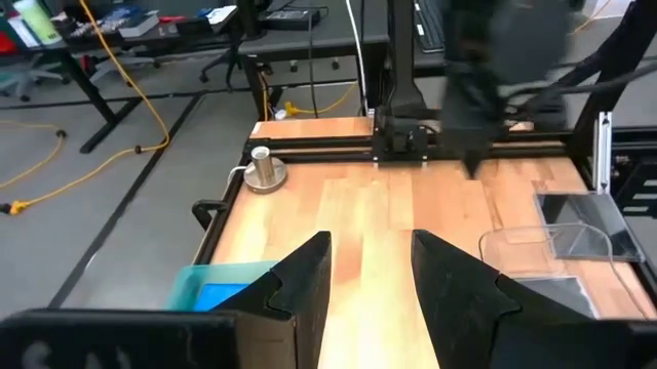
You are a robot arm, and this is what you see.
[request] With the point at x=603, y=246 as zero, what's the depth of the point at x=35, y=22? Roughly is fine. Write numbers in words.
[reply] one hundred thirty-eight centimetres
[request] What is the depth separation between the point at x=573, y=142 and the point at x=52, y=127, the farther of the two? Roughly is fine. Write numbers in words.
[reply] two hundred thirty-three centimetres
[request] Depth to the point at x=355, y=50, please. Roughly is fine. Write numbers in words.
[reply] ninety-five centimetres
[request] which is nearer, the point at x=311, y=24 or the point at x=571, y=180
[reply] the point at x=571, y=180
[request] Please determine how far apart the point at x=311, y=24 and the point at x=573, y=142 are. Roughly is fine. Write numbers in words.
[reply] seventy-eight centimetres
